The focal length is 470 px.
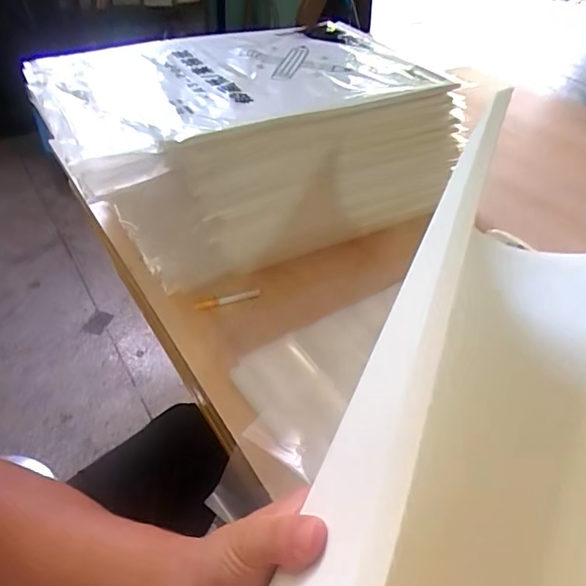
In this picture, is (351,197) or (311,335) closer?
(311,335)

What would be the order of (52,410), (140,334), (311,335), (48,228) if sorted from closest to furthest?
(311,335)
(52,410)
(140,334)
(48,228)

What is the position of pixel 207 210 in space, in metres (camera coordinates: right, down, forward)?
(-0.095, -0.092, 0.522)

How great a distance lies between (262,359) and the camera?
0.508m

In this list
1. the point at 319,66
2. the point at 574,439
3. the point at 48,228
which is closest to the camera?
the point at 574,439

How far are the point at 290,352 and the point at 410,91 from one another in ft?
1.228

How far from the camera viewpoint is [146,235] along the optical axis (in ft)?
1.692

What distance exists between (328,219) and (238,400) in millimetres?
278

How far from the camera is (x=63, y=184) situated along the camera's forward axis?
2034 millimetres

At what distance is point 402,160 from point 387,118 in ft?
0.253

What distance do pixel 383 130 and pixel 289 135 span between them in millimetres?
151

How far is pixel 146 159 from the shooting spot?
469mm

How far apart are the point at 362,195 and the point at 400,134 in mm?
92

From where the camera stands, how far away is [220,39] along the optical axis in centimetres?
71.4

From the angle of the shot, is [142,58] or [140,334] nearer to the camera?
[142,58]

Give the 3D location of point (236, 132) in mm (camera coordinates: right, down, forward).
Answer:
(-59, -166, 485)

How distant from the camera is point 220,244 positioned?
1.832ft

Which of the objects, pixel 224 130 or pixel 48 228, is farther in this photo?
pixel 48 228

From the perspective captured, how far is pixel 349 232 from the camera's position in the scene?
2.207 ft

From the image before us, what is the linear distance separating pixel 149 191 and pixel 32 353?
1.230 m

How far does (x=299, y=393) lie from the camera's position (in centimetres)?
47.4

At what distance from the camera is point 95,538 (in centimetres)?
30.2

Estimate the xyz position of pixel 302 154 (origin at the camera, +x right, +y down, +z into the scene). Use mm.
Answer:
(11, -158, 536)
